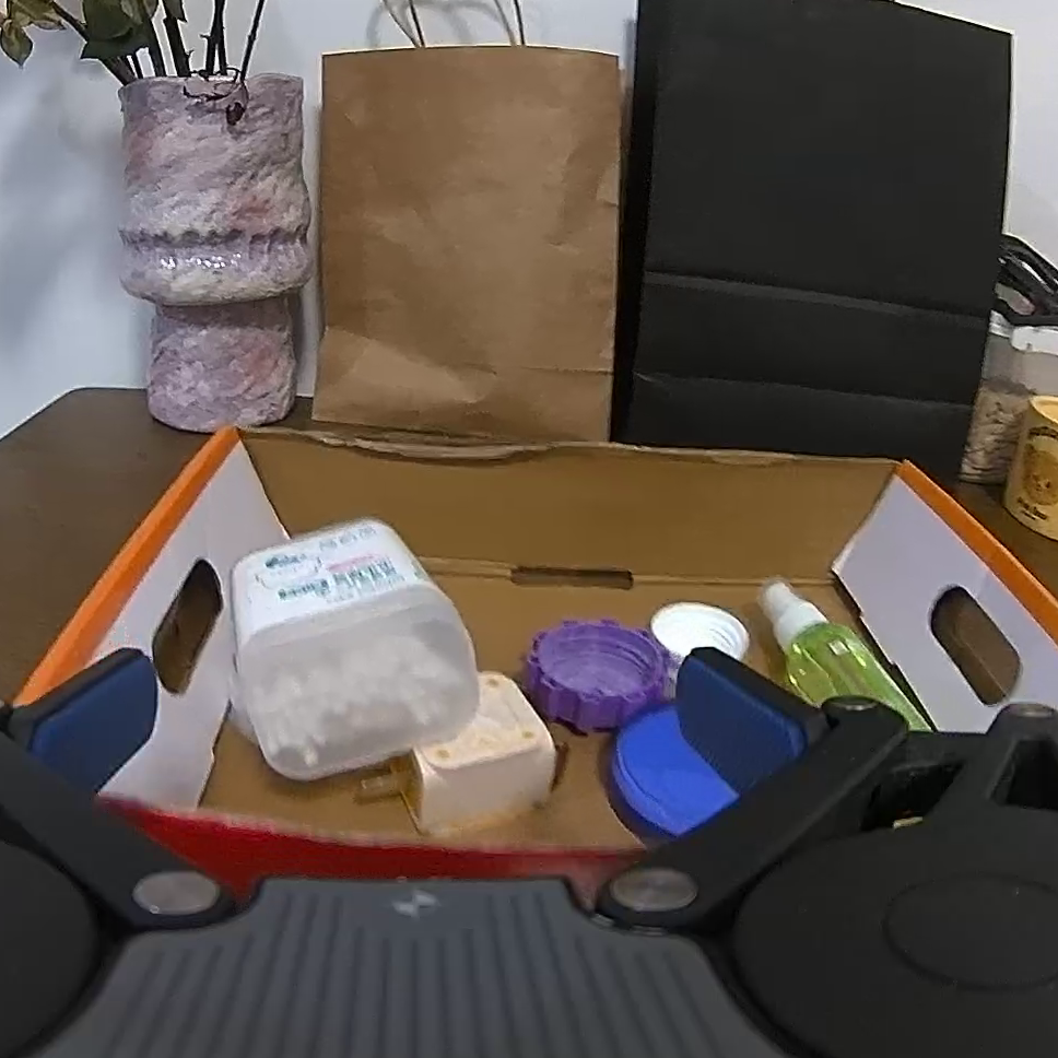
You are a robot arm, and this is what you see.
If the white cotton-bud container at column 354, row 654 must end up exactly halfway across the photo, which way does it travel, right or left?
[a] right
[b] left
Answer: a
Gust hitting the white cotton-bud container at column 354, row 654 on its outward-facing side: would it move left or right in the photo?
[a] right
[b] left
Answer: a
